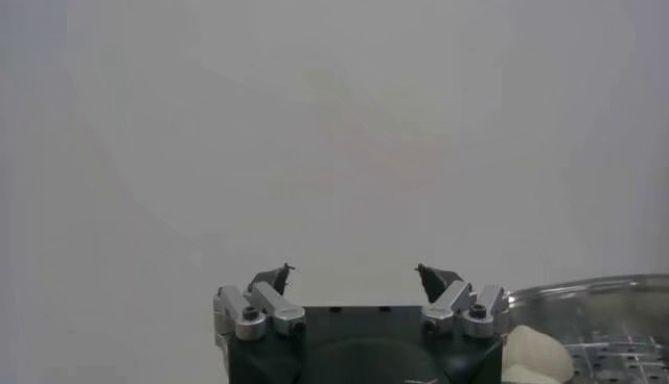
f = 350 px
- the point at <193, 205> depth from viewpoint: 512 millimetres
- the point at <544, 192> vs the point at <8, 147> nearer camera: The point at <8, 147>
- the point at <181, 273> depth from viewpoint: 508 millimetres
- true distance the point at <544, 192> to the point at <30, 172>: 801 millimetres
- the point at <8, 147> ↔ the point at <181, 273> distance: 294 millimetres
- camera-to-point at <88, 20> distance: 494 millimetres
